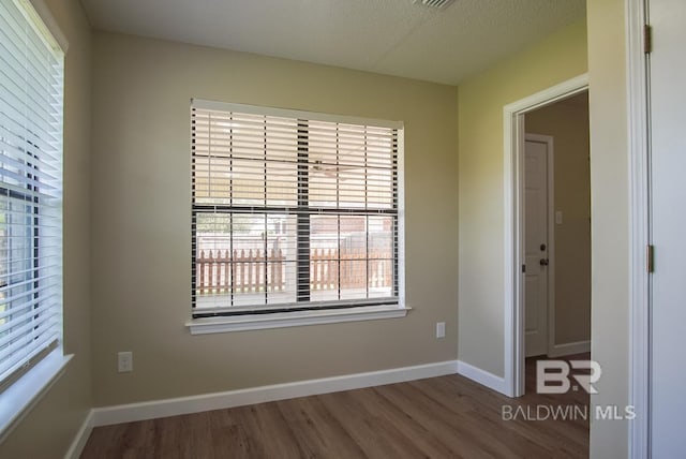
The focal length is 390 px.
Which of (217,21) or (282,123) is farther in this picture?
(282,123)

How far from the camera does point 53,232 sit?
1830 millimetres

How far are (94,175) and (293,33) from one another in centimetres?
152

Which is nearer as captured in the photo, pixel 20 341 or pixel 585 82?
pixel 20 341

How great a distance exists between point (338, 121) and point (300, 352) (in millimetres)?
1761

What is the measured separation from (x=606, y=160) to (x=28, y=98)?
90.1 inches

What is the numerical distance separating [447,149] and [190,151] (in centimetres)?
206

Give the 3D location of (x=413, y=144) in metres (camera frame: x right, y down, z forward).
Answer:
(0.58, -0.71, 3.22)

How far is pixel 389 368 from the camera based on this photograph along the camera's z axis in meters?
3.13

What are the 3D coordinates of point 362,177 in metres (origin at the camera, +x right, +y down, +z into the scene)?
(0.16, -0.42, 3.12)

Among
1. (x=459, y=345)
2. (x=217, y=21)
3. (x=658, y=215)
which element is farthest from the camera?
(x=459, y=345)

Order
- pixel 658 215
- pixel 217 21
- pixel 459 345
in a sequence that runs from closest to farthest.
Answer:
pixel 658 215
pixel 217 21
pixel 459 345

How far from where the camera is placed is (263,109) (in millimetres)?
2777

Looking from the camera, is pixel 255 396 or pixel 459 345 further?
pixel 459 345

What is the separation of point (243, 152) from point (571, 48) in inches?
87.9

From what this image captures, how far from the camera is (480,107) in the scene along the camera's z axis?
3143 mm

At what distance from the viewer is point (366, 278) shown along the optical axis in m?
3.14

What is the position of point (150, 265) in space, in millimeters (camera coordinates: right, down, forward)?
(-1247, 233, 2521)

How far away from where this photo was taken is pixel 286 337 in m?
2.83

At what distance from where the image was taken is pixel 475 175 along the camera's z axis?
320 cm

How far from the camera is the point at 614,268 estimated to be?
1472 millimetres

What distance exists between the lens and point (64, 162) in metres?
1.89

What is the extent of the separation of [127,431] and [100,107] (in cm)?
198
